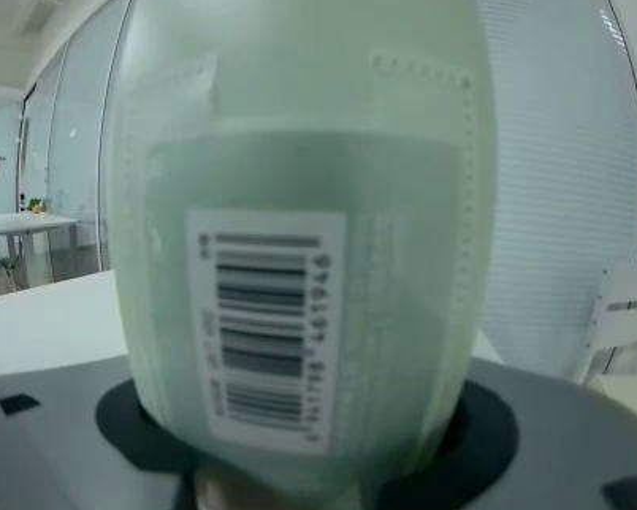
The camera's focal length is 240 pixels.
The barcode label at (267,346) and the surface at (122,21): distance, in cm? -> ~167.6 centimetres
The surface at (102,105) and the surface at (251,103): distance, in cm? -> ~144.9 centimetres
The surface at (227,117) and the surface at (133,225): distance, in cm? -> ~4.5 centimetres
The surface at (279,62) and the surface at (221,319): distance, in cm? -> ~7.4 centimetres
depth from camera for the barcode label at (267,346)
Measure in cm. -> ~6.9 centimetres
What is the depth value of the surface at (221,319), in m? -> ~0.068 metres
